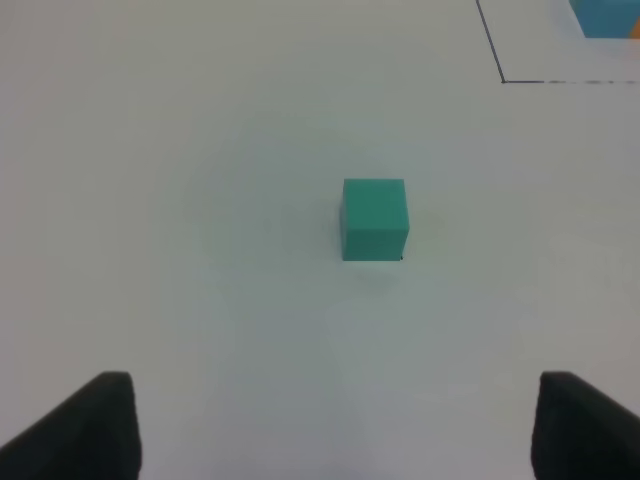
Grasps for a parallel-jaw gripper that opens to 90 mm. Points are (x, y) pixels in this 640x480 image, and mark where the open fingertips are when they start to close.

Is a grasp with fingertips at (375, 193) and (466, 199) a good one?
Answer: No

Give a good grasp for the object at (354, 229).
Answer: [[322, 229], [416, 231]]

